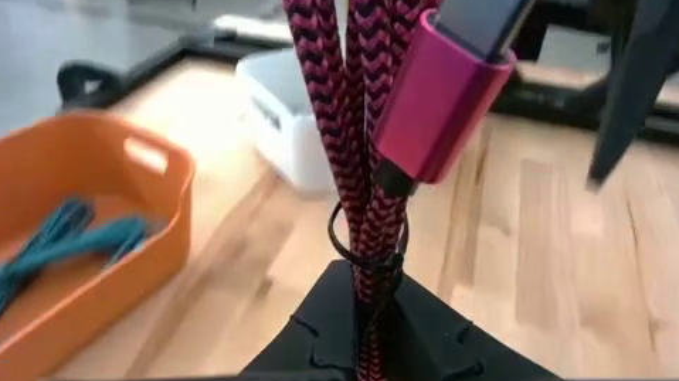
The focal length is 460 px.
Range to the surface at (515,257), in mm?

I'd say 358 millimeters.

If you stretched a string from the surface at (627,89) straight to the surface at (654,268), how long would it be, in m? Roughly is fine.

Estimated: 0.30 meters.

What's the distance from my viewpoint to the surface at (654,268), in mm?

It's 355 millimeters away.

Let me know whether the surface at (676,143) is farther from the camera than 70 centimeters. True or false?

False

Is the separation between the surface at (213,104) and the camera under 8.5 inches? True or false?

False

